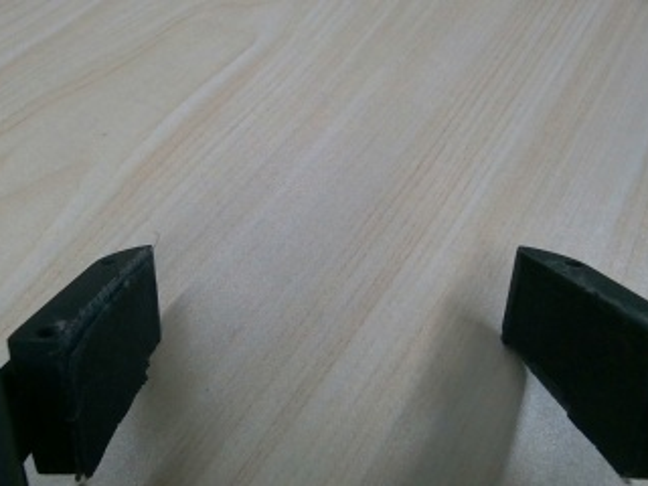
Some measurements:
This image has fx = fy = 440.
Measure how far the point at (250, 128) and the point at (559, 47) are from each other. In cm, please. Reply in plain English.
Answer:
The direct distance between the point at (250, 128) and the point at (559, 47) works out to 11.3 cm.
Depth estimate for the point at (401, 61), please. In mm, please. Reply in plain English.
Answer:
From the viewpoint of this photo, the point at (401, 61) is 151 mm away.
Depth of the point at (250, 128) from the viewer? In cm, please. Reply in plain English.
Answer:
The range from the camera to the point at (250, 128) is 13.3 cm.
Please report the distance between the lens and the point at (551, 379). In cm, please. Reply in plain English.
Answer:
The camera sees the point at (551, 379) at a depth of 8.2 cm.
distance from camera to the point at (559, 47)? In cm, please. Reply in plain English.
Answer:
In this image, the depth of the point at (559, 47) is roughly 15.8 cm.
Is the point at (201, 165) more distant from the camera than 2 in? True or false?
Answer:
True
